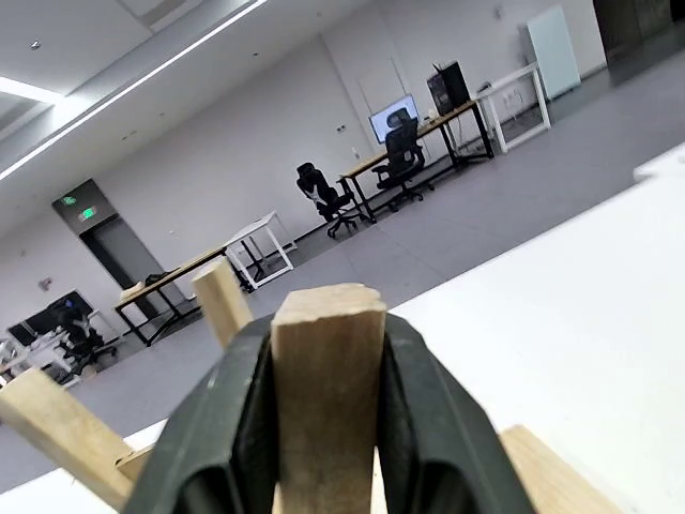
The camera's distance to the point at [515, 269] is greater than its distance to the point at [643, 259] by 91mm.
The point at [675, 424] has a depth from the camera of 203mm.
The Euclidean distance from the point at [317, 399] to the point at [546, 443] measures 238mm.
The segment joining the point at [588, 394] and the point at [643, 259] has a length of 176mm.
